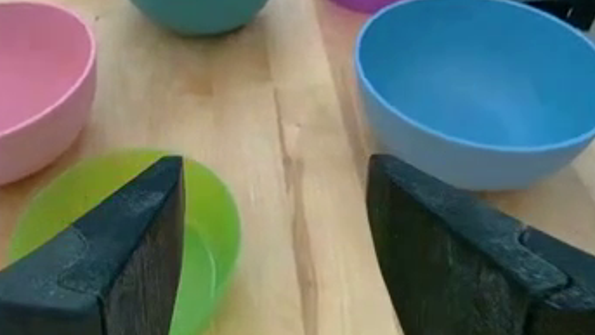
From the camera's view, to reach the blue bowl at pixel (488, 84), which way must the green bowl at pixel (87, 183) travel horizontally?
A. right B. left
A
If the gripper moves 110 mm forward, will its fingertips undershoot the green bowl at pixel (87, 183)?
A. No B. Yes
B
Hey, in this wrist-cam shot, is the green bowl at pixel (87, 183) down or up from the blue bowl at pixel (488, 84)?
A. down B. up
A
